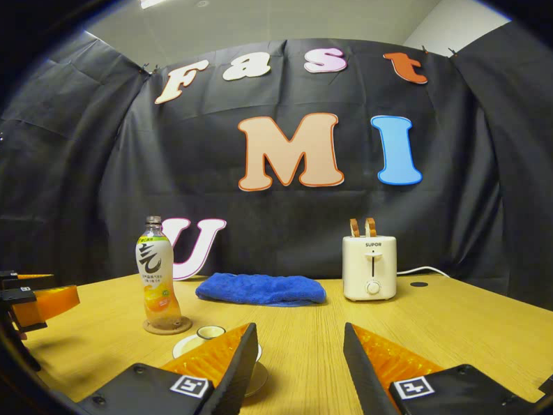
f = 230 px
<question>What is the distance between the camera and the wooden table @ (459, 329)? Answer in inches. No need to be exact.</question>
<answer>Depth: 9 in.</answer>
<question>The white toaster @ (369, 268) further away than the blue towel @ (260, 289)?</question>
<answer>No.</answer>
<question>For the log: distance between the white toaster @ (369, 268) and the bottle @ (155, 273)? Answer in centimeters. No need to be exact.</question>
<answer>Just about 45 cm.</answer>
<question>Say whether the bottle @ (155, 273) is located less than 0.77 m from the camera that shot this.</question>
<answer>Yes.</answer>
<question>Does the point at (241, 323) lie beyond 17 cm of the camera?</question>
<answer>Yes.</answer>
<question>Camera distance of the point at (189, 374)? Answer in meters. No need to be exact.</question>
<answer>Estimated at 0.07 m.</answer>
